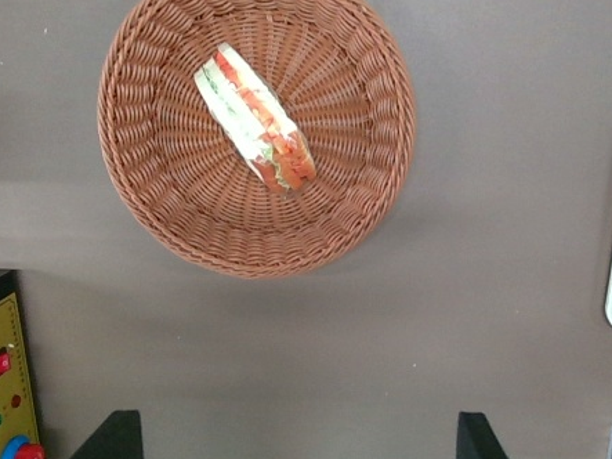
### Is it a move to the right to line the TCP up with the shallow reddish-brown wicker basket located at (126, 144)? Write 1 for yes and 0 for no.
0

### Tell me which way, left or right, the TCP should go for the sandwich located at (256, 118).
left

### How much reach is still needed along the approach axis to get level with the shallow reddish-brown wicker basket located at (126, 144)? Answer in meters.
0.368

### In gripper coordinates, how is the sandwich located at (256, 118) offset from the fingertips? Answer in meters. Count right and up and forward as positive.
-0.058, 0.112, 0.301

